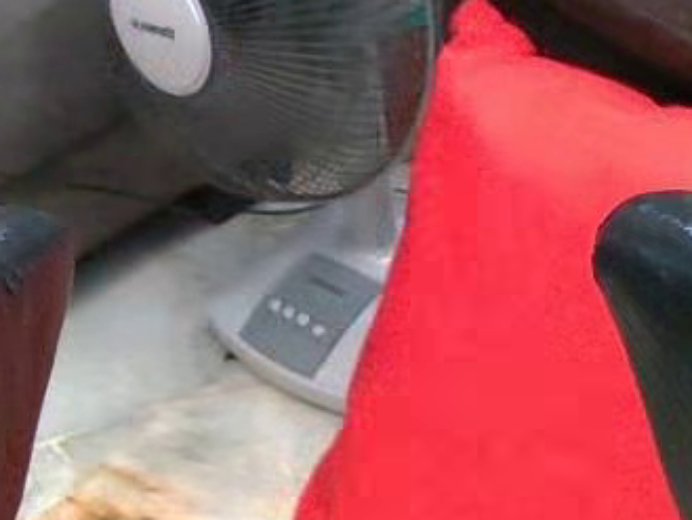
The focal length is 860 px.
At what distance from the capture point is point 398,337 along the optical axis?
1.198 feet

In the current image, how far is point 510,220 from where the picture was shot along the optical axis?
333 millimetres

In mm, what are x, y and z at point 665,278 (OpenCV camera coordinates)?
(32, 2, 90)

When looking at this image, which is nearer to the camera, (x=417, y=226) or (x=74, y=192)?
(x=417, y=226)

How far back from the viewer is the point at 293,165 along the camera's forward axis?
2.046 ft

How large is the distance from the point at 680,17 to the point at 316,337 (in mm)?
532

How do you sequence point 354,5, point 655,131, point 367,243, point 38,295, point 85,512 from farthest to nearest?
1. point 367,243
2. point 85,512
3. point 354,5
4. point 655,131
5. point 38,295

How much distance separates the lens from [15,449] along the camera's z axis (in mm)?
83

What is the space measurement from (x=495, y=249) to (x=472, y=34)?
0.11 meters

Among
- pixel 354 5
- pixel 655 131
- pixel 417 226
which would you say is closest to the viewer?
pixel 655 131

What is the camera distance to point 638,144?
0.31m

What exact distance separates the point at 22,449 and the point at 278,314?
0.76 metres

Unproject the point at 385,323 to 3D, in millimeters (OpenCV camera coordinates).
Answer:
(16, 26, 375)

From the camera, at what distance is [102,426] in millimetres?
839

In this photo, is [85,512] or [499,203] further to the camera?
[85,512]

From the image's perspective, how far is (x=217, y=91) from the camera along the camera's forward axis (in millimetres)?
579

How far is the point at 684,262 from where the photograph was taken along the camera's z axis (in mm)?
88

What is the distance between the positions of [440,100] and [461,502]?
0.17m

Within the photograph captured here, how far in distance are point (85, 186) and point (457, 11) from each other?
20.77 inches

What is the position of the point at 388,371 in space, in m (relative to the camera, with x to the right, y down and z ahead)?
(0.017, 0.046, 0.368)

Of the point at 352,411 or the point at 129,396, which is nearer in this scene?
the point at 352,411

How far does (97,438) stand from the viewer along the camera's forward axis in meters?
0.83

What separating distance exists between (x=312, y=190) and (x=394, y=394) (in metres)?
0.30
